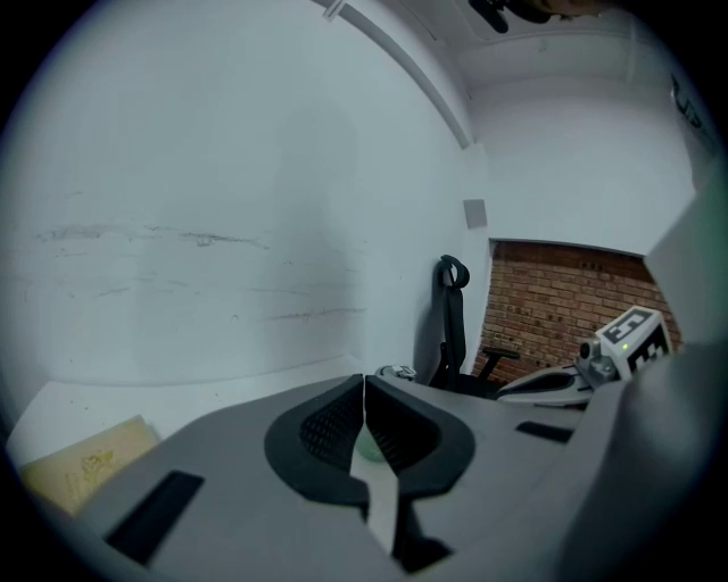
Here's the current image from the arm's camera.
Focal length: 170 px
| sensor-to-spot at (x=375, y=252) distance | 538 mm |
| sensor-to-spot at (x=422, y=350) distance | 894 mm |
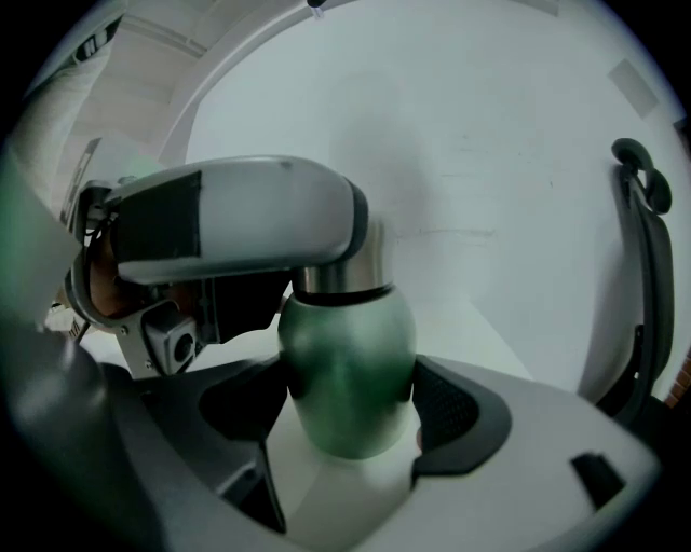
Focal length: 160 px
| sensor-to-green cup seen at (x=348, y=366) distance | 71 mm |
| sensor-to-spot at (x=408, y=161) distance | 287 mm |
